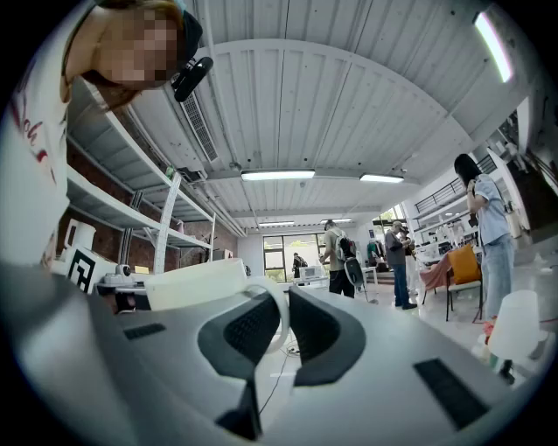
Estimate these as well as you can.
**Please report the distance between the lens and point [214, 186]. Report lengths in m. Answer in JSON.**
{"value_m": 2.91}

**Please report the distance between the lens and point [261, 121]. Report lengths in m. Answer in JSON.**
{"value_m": 1.57}

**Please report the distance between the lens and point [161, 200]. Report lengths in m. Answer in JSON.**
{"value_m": 1.31}

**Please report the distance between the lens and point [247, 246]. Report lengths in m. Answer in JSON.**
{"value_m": 5.58}

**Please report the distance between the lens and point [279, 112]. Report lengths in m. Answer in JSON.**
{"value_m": 1.45}

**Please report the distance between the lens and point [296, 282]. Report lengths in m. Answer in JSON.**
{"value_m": 2.77}

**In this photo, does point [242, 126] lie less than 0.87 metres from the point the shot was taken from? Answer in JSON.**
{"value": false}

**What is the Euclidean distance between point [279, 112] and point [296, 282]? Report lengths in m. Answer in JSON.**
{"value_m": 3.12}

